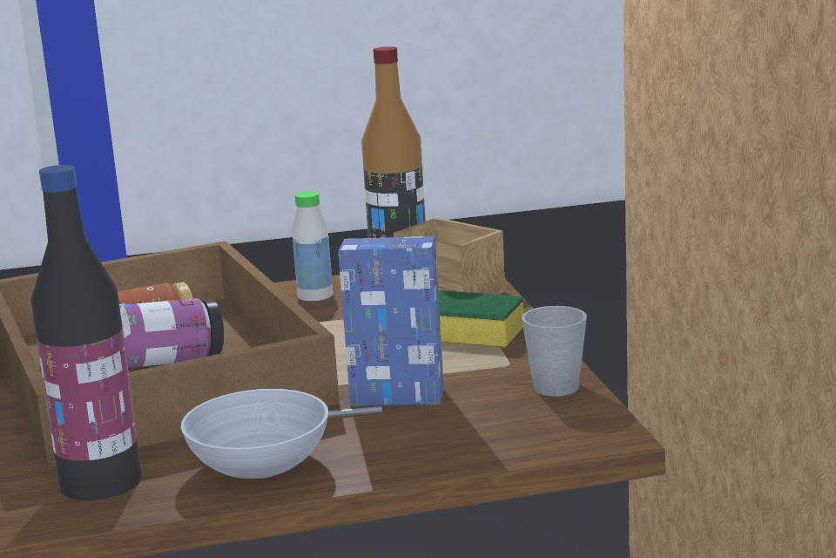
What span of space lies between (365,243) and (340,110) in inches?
121.60

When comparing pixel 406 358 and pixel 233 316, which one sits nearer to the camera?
pixel 406 358

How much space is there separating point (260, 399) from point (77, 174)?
2859 millimetres

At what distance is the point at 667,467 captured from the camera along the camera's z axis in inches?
75.20

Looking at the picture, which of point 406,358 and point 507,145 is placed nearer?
point 406,358

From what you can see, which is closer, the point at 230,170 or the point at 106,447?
the point at 106,447

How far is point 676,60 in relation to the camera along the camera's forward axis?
1707mm

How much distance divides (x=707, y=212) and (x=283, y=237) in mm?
2977

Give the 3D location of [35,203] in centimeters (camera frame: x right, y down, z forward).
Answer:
(-118.7, -23.4, 434.9)

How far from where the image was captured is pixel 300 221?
1749 millimetres

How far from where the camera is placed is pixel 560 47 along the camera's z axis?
14.895ft

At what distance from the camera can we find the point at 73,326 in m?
1.226

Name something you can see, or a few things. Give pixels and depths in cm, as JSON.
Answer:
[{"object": "bottle", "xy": [311, 248], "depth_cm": 175.4}, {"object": "hex key", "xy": [354, 411], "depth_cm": 142.6}]

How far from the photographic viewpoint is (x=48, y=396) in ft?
4.140

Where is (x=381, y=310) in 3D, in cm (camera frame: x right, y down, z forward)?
(-3.6, 3.2, 141.3)

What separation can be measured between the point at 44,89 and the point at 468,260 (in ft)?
9.416

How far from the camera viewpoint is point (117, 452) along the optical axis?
50.19 inches

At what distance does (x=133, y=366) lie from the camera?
154.6cm
